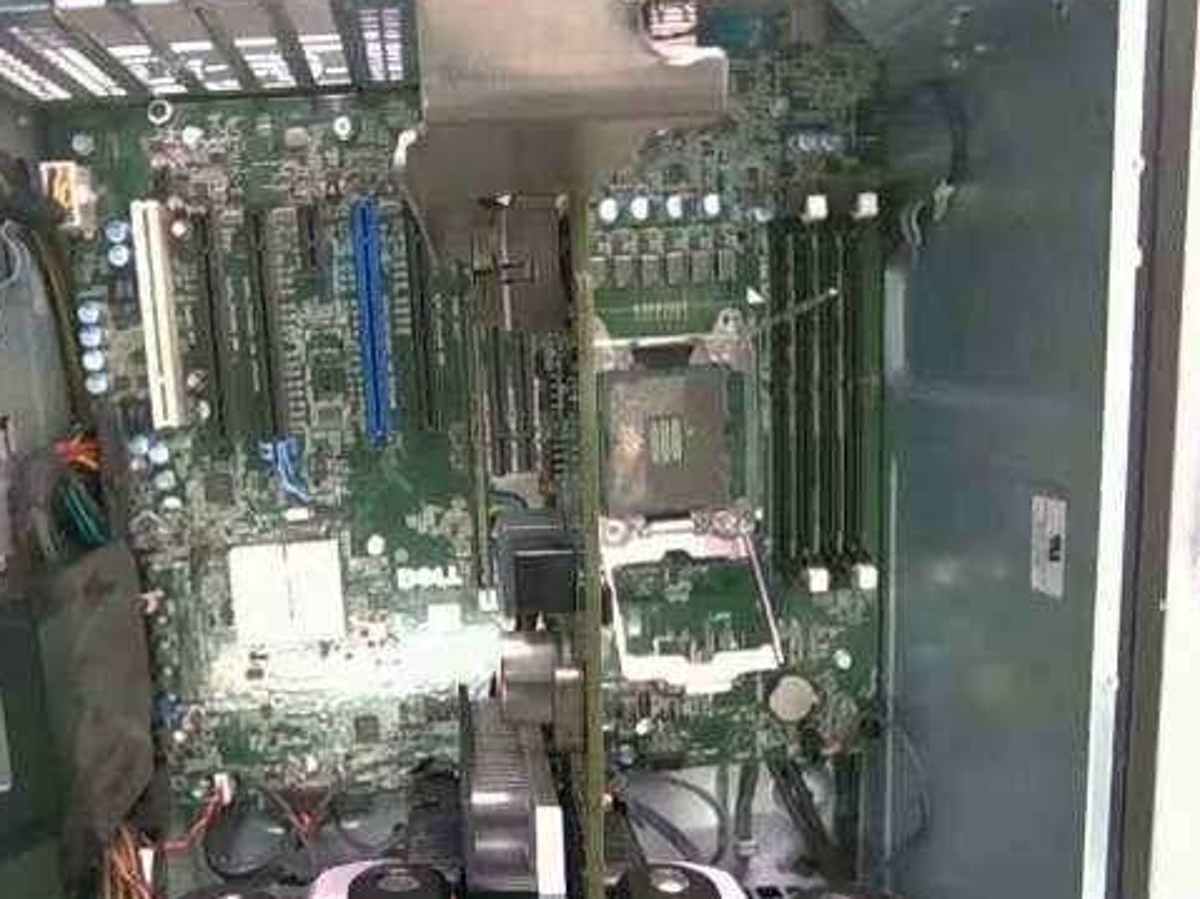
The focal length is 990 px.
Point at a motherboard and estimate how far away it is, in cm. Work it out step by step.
Position in the image: (336, 434)
Edge pixels: (128, 483), (877, 360)
Apparent span = sqrt((877 - 128)^2 + (483 - 360)^2) = 759 px
True span: about 30.7 cm
Depth = focal length * true span / apparent span = 990 * 30.7 / 759 = 40.0 cm
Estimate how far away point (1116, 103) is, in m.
0.25
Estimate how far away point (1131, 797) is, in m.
0.27
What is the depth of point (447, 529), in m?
0.41
